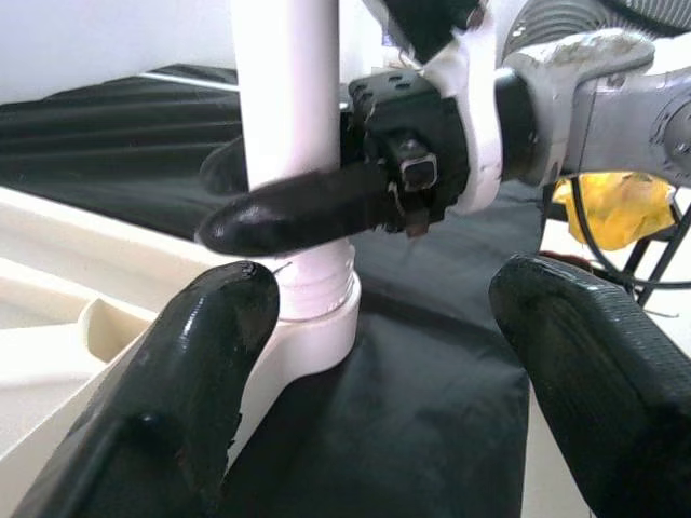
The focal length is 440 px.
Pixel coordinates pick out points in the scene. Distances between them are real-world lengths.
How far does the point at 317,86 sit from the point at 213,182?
0.073m

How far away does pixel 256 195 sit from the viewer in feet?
0.494

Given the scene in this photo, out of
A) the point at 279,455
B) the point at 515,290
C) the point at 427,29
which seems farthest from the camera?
the point at 279,455

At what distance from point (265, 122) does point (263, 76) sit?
0.60 inches

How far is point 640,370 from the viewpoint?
0.059 meters

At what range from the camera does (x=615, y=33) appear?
16.9 centimetres

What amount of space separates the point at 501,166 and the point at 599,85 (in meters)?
0.049

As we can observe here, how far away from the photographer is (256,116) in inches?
6.11

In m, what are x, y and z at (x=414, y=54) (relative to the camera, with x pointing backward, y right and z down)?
(-0.148, 0.022, -0.068)

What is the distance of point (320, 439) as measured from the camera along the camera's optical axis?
0.225 meters

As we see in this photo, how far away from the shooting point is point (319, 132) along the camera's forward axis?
158mm

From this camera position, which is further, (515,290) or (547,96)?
(547,96)

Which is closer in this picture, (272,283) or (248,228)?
(272,283)

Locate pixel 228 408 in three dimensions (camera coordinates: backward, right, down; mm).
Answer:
(-73, -20, 25)

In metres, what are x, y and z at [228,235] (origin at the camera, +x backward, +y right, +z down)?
(-0.149, -0.041, -0.007)

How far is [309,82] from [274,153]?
0.090 feet

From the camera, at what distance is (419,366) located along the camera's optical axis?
0.264 m

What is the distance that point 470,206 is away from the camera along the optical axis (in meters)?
0.174

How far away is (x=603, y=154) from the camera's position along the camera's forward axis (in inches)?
7.01

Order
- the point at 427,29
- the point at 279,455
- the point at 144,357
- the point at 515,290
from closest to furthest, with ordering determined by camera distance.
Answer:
the point at 144,357, the point at 515,290, the point at 427,29, the point at 279,455

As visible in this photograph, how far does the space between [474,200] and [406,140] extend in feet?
0.122

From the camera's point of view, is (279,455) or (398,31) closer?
(398,31)

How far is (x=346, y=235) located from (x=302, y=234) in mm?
18
